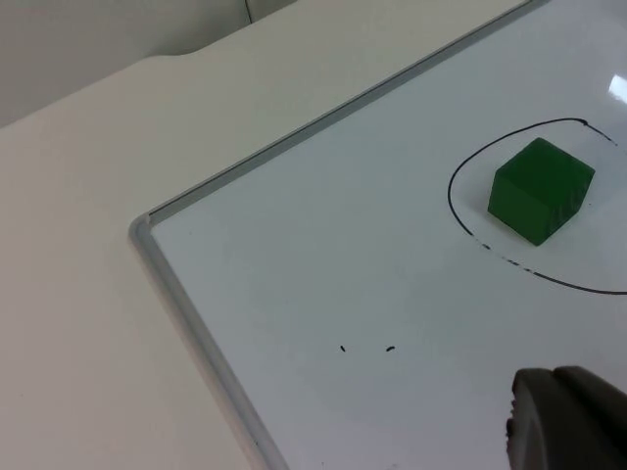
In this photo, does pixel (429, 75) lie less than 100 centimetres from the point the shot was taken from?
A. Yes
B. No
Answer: A
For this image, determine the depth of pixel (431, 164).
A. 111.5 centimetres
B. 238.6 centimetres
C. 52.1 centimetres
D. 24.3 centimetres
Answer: C
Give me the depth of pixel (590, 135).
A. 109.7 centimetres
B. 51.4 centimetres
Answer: B
